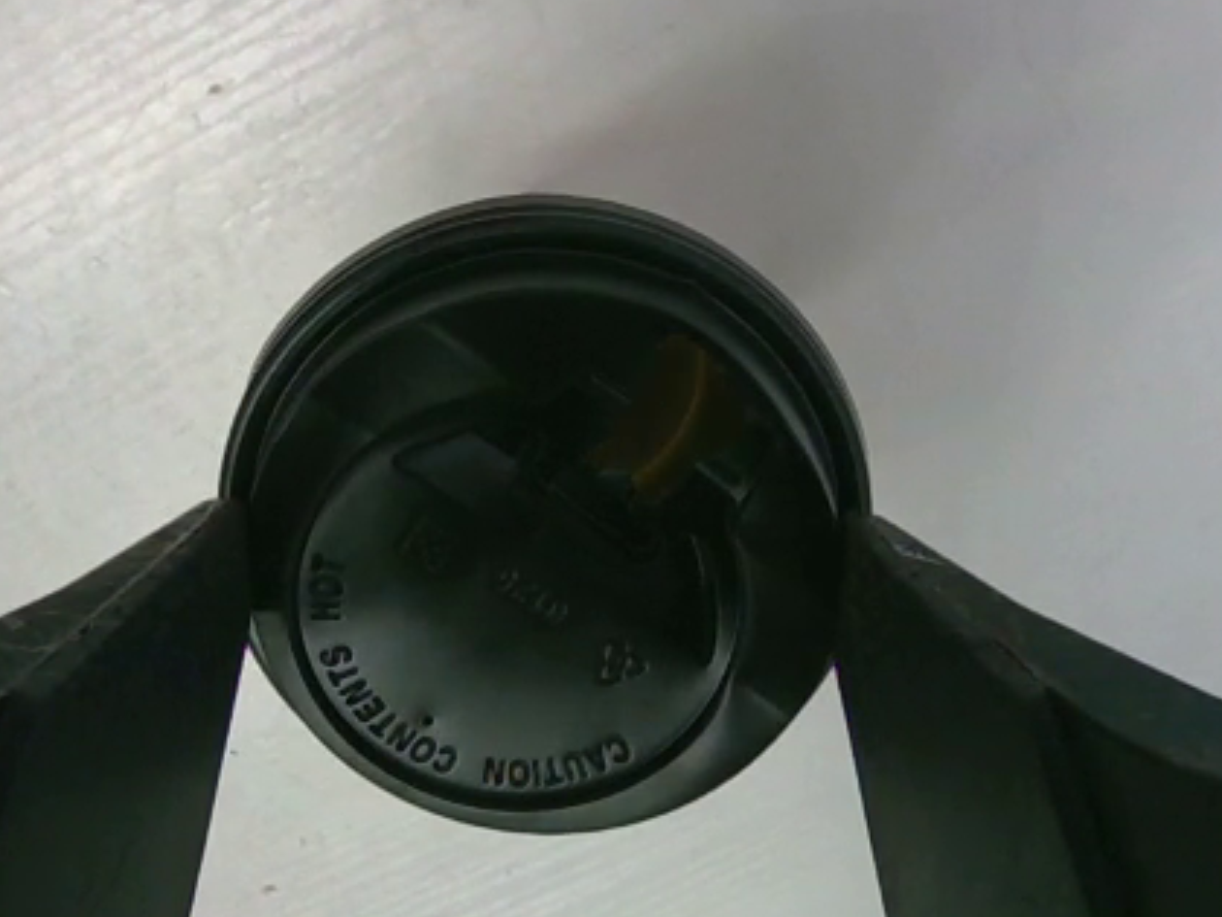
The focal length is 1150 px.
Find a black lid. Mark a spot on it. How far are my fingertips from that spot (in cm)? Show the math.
Where the fingertips would meet: pixel (538, 536), depth ≈ 14.9 cm
Black lid: pixel (545, 461), depth ≈ 14.0 cm
Forward = object depth - fingertip depth = 14.0 - 14.9 = -0.9 cm
Right of the fingertips ≈ 0.1 cm
Down from the fingertips ≈ -1.0 cm
Total distance = sqrt(forward^2 + right^2 + down^2) = sqrt((-0.9)^2 + 0.1^2 + (-1.0)^2) = 1.3 cm
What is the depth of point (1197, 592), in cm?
26.4
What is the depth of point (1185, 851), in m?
0.07
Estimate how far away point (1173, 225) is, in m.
0.24
